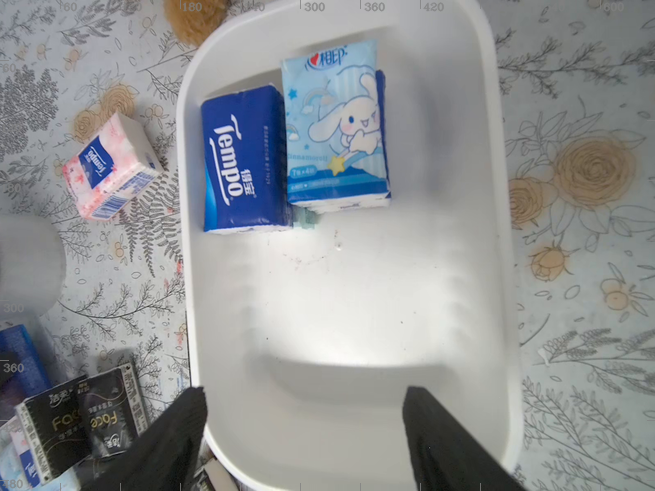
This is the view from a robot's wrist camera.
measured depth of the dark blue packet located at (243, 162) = 5.8 inches.
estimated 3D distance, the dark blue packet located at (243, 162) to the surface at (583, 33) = 8.3 inches.
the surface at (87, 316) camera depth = 9.7 inches.
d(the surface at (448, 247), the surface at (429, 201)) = 1.2 inches.
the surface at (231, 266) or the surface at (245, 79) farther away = The surface at (231, 266).
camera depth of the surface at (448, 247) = 7.4 inches.
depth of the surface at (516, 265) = 7.2 inches.
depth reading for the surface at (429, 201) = 7.5 inches.
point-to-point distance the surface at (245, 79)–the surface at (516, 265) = 7.8 inches.
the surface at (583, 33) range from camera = 6.9 inches.
